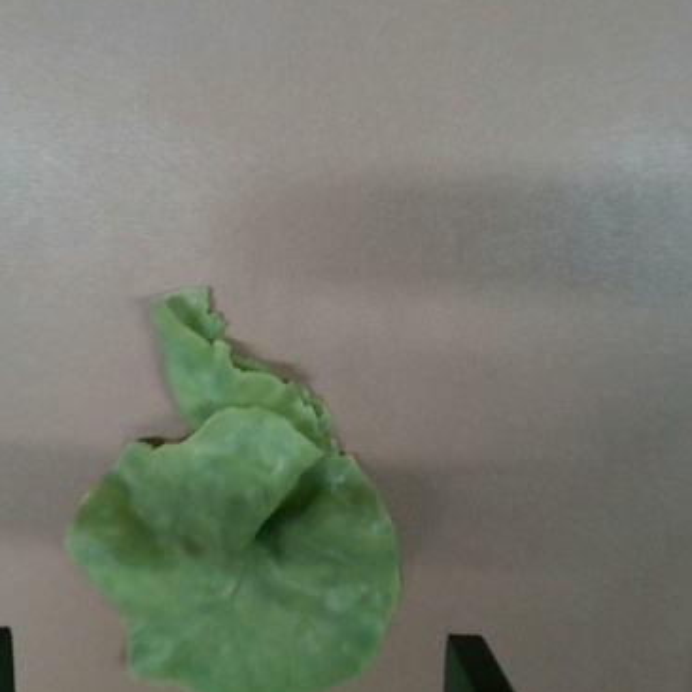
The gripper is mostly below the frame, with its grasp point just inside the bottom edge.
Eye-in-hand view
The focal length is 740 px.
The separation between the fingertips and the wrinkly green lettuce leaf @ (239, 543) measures 6.6 centimetres.
